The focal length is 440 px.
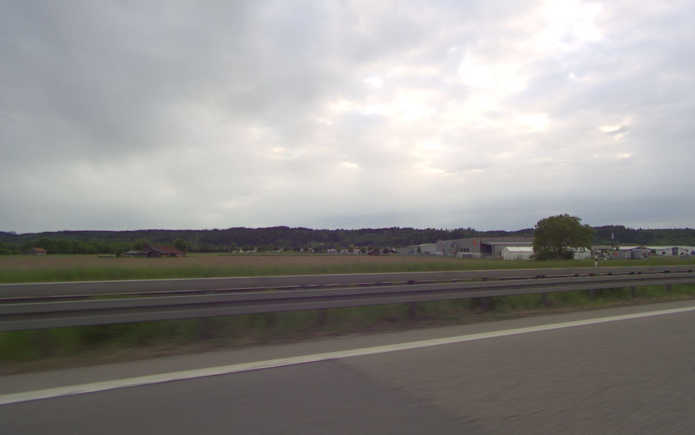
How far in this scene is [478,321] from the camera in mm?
8362

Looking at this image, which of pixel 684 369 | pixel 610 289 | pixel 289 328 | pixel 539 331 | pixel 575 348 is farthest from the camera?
pixel 610 289

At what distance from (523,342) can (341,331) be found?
2857 mm

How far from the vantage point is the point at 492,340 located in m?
6.80

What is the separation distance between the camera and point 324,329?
7192mm

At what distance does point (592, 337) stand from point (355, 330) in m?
3.91

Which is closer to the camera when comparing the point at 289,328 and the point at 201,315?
the point at 201,315

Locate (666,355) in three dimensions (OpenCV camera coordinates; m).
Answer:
(4.38, 1.82, 5.95)

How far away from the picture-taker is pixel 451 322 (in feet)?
26.9

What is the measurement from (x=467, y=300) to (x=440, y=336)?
2930 mm

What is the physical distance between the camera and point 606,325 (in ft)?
26.8

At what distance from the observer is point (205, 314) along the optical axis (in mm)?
6277

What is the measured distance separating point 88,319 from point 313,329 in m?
3.28

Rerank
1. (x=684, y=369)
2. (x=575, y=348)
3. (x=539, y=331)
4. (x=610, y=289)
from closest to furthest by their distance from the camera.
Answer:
(x=684, y=369) → (x=575, y=348) → (x=539, y=331) → (x=610, y=289)

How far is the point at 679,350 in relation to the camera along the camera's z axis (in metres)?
6.22

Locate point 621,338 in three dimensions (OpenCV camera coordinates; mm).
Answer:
(4415, 1873, 6992)

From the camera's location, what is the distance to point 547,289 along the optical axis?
1011 centimetres

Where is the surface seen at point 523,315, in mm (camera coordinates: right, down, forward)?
(3676, 1960, 9107)

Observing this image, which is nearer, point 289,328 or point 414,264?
point 289,328

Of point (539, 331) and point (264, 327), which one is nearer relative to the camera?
point (264, 327)

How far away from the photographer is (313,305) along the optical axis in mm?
7083

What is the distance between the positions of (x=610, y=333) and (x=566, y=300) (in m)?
3.88

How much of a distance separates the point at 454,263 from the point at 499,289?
22828mm
